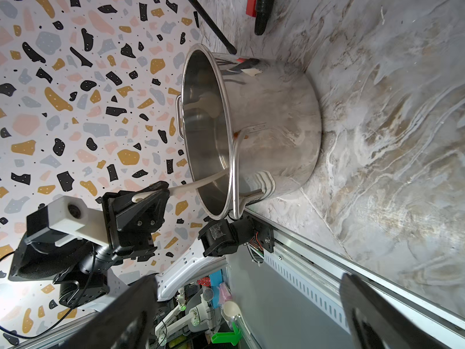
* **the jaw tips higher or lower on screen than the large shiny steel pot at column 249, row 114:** Lower
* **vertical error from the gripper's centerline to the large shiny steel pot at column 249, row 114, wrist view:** Up 41mm
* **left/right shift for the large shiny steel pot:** Left 3mm
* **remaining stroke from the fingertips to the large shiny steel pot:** 181mm
